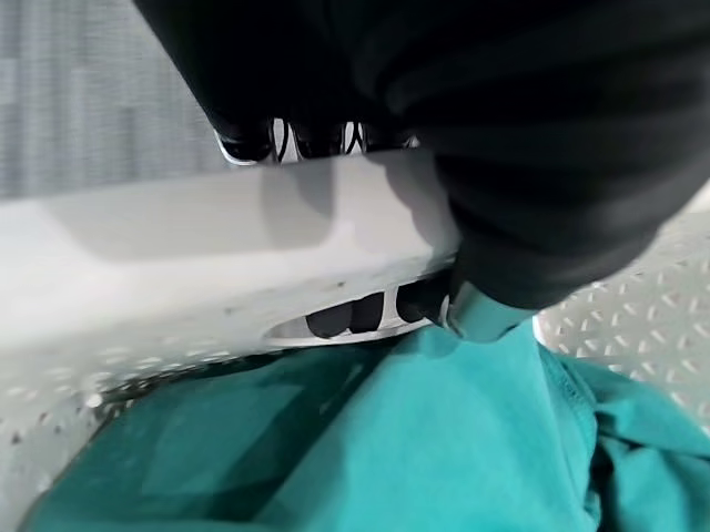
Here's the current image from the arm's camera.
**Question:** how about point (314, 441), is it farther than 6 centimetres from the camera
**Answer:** Yes.

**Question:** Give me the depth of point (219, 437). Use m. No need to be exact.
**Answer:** 0.11 metres from the camera.

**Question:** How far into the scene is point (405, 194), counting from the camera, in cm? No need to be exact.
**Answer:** About 7 centimetres from the camera.

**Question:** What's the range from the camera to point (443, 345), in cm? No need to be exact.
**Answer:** It's roughly 12 centimetres from the lens.

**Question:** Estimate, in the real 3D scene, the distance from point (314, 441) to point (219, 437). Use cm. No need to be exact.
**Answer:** The distance is about 3 centimetres.

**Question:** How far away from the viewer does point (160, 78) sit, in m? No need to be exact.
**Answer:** Point (160, 78) sits about 0.62 metres away.

